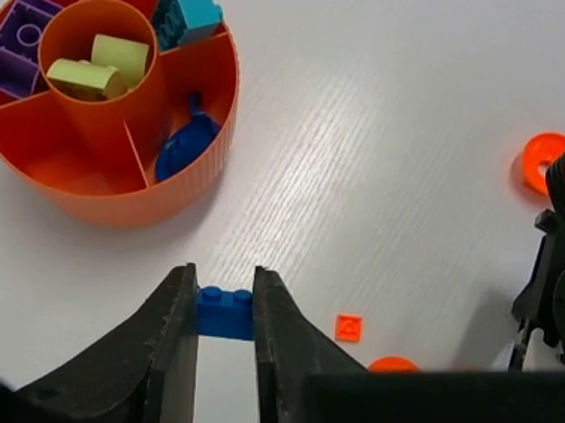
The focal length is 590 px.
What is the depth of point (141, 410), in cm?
6.9
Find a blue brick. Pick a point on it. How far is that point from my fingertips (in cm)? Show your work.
Where the fingertips would meet: at (225, 284), depth ≈ 14.9 cm
Blue brick: at (224, 314), depth ≈ 13.9 cm
Ahead = object depth - fingertip depth = 13.9 - 14.9 = -1.0 cm
Right of the fingertips ≈ 0.0 cm
Down from the fingertips ≈ 0.6 cm
Total distance = sqrt(ahead^2 + right^2 + down^2) = sqrt((-1.0)^2 + 0.0^2 + 0.6^2) = 1.2 cm
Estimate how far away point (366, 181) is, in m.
0.42
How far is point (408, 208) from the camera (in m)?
0.41
